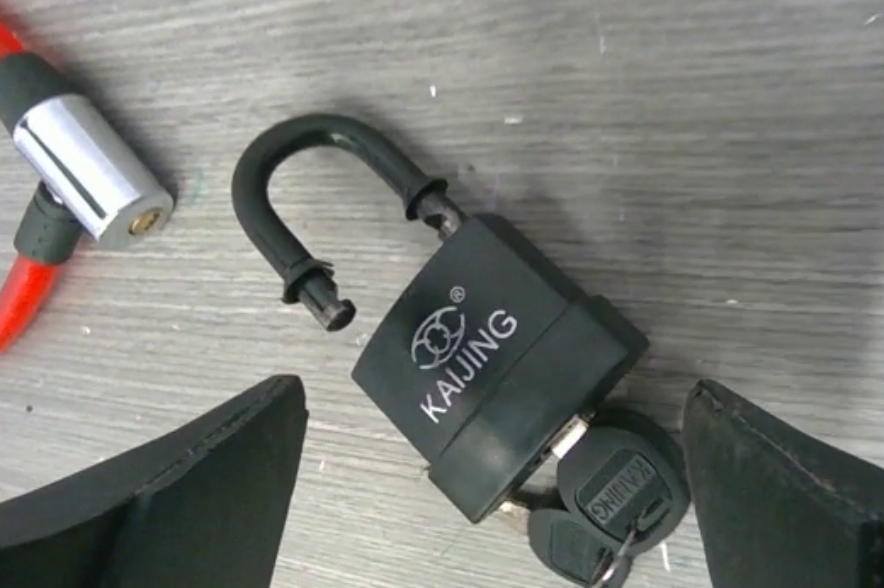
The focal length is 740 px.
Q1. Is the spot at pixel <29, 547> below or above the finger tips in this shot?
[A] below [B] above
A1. [A] below

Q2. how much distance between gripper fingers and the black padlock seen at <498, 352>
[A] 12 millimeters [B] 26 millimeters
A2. [A] 12 millimeters

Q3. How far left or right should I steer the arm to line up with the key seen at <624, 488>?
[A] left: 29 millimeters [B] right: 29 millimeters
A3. [B] right: 29 millimeters

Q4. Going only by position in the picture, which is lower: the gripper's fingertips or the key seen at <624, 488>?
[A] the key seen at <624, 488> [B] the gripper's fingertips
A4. [A] the key seen at <624, 488>

